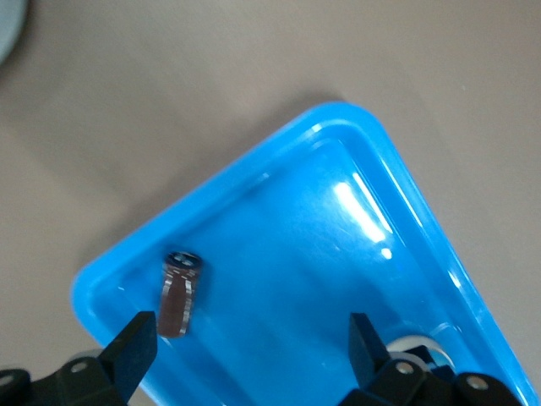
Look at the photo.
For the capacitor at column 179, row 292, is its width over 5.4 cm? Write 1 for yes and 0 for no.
0
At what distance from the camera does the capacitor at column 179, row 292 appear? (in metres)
0.244
